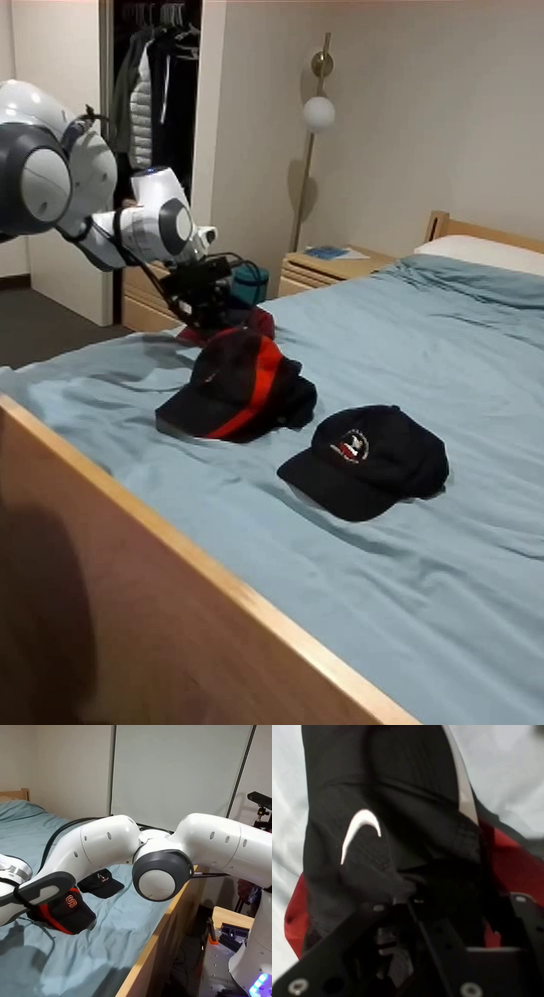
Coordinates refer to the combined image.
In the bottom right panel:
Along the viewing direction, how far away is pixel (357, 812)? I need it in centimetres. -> 15.5 centimetres
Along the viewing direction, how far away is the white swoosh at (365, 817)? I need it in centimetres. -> 15.2 centimetres
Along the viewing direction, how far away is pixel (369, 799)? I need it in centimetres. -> 15.1 centimetres
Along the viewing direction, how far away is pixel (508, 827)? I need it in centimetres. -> 17.4 centimetres
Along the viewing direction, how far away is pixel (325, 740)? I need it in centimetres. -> 17.4 centimetres
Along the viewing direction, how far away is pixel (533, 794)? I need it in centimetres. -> 16.1 centimetres
